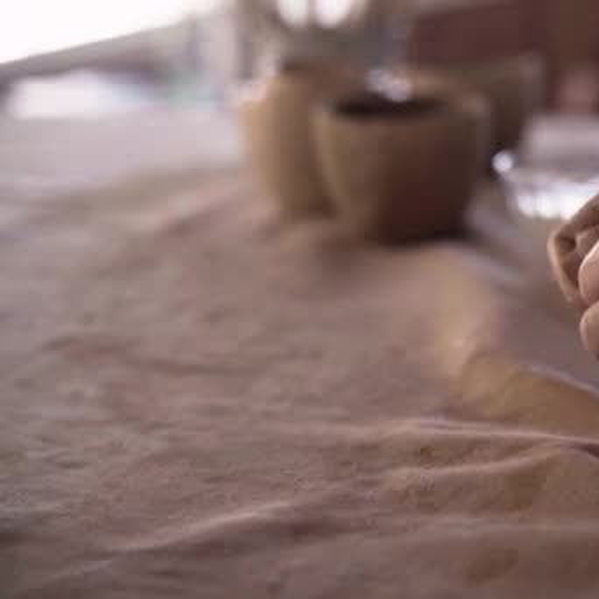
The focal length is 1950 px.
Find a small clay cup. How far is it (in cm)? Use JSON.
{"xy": [401, 163], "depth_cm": 96.9}
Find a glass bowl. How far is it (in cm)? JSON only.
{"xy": [552, 186], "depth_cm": 107.7}
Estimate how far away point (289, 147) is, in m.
1.040
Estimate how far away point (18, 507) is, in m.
0.647
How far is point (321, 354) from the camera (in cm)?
79.8
